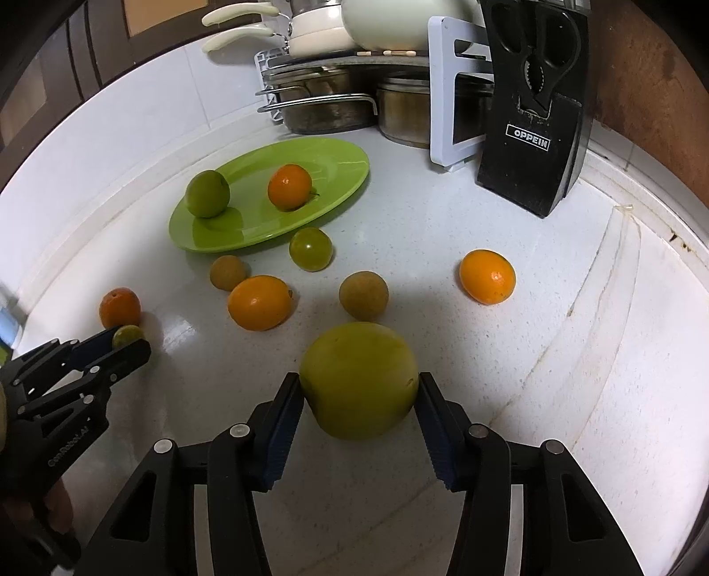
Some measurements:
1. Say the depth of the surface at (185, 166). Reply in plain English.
It's roughly 15.5 in from the lens.
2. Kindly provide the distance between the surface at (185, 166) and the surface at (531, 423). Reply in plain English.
Best guess: 23.6 in.
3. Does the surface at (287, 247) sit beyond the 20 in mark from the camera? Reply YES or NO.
NO
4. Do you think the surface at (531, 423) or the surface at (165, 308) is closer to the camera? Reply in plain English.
Should be the surface at (531, 423).
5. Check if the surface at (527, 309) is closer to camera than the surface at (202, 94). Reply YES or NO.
YES
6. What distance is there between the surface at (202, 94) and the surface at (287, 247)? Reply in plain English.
It's about 17.1 in.
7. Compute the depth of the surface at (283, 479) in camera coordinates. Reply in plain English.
The camera is 4.4 in from the surface at (283, 479).
